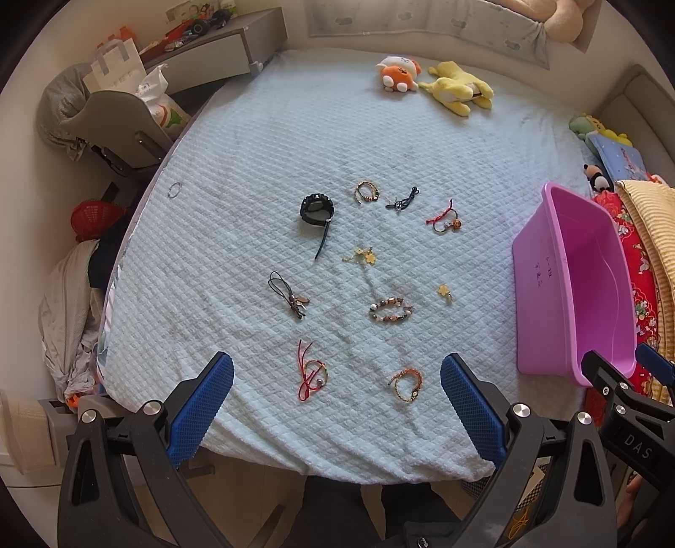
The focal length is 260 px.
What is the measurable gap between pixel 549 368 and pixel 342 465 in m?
0.39

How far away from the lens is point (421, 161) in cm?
57.2

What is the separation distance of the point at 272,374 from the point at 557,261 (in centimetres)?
51.5

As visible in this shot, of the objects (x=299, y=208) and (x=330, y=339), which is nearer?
(x=330, y=339)

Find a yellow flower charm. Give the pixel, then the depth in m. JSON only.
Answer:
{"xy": [443, 290], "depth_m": 0.461}

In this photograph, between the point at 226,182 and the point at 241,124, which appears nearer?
the point at 226,182

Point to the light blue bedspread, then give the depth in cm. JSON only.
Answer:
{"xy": [253, 168], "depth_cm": 58.5}

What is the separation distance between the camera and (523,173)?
561 millimetres

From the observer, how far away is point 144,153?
691 mm

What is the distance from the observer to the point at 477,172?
0.56 m

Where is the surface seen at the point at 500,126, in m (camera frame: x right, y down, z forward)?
(0.552, -0.529, 0.629)

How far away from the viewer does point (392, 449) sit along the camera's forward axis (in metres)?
0.38

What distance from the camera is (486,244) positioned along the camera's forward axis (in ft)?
1.62

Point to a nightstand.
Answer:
(211,46)

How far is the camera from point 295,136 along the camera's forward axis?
0.62m

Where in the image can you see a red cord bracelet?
(312, 375)

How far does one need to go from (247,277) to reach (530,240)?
573mm

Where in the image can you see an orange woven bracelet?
[406,384]

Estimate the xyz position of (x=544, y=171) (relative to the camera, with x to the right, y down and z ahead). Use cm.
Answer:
(65.2, -34.8, 56.4)

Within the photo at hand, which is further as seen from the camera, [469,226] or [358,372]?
[469,226]

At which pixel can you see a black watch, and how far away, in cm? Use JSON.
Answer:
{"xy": [317, 209], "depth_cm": 53.6}

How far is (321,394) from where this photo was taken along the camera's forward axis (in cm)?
41.6

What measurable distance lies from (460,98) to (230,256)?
2.664 ft
